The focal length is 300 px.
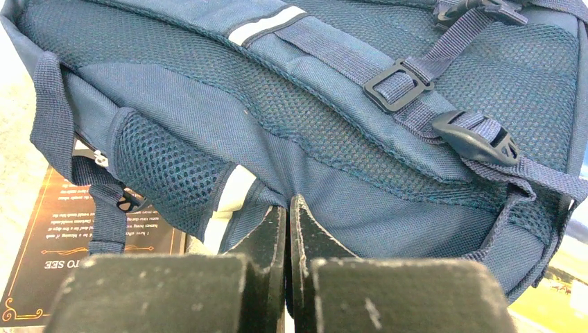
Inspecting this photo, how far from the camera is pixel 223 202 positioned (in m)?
0.13

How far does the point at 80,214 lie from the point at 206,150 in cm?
20.9

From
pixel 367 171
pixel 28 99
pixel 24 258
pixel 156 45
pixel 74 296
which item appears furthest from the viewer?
pixel 28 99

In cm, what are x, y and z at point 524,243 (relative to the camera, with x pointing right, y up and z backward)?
(10.6, -3.5, -13.6)

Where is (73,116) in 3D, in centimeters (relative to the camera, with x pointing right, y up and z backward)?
(-11.2, 2.6, -15.2)

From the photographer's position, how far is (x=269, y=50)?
181 millimetres

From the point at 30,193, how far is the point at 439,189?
1.191 feet

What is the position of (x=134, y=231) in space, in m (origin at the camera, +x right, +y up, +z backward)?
(-0.141, -0.057, -0.266)

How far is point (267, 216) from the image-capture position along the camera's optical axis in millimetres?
112

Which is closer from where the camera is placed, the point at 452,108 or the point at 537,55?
the point at 452,108

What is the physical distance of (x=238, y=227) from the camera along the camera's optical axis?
0.14 m

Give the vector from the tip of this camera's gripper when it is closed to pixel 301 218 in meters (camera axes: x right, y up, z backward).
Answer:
(0.005, -0.002, 0.040)

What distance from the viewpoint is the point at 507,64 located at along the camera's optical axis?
0.637 ft

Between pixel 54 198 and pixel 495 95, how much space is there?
0.37 meters

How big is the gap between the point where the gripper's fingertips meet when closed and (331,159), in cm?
3.3

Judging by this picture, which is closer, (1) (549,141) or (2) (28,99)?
(1) (549,141)

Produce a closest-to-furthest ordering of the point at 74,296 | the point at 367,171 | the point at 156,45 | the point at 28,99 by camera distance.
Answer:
the point at 74,296 < the point at 367,171 < the point at 156,45 < the point at 28,99

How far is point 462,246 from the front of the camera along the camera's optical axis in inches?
5.75

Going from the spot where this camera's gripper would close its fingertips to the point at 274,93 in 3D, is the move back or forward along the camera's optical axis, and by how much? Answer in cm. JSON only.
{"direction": "forward", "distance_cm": 2.4}

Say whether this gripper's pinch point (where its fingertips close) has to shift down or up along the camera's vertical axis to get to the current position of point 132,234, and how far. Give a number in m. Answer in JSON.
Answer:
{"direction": "down", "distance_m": 0.043}

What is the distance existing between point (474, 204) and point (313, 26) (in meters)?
0.14

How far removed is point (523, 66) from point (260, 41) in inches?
6.71

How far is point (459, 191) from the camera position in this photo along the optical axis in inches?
6.02

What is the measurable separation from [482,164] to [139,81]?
18.6 centimetres

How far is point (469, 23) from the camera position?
19.2 centimetres

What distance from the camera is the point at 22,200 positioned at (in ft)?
0.95

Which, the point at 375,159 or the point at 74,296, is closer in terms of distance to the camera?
the point at 74,296
